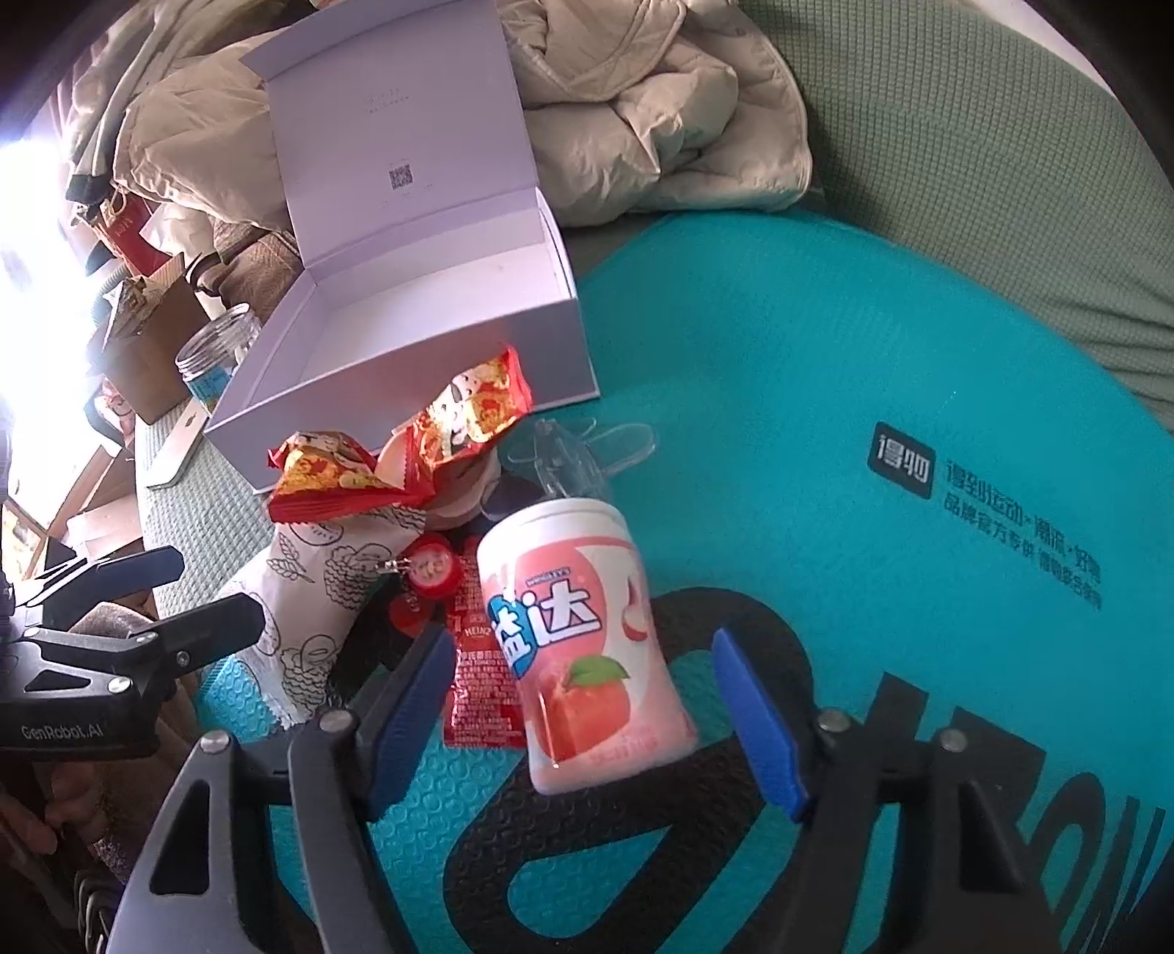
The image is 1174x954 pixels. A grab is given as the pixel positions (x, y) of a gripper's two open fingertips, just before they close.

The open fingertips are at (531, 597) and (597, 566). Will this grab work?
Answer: No

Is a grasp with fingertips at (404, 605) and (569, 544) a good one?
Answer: No

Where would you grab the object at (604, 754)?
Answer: [[483, 684], [688, 621]]

